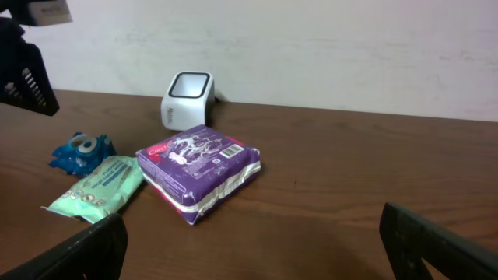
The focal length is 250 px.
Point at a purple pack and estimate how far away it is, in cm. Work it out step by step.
Pixel: (199, 164)
Edge pixels: (159, 192), (231, 138)
Span in the image = √((231 - 159)² + (192 - 138)²) = 90 px
Actual span ≈ 11.8 cm
Depth = focal length · actual span / span in the image = 250 · 11.8 / 90 = 32.8 cm
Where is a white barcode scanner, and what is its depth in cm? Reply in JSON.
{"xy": [187, 103], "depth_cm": 46.8}
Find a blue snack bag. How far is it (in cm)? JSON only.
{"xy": [80, 155], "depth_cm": 34.2}
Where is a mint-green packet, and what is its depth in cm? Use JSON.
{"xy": [99, 194], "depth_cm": 30.7}
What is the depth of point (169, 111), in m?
0.477
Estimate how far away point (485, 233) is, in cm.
29.4
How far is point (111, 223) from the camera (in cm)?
8.6
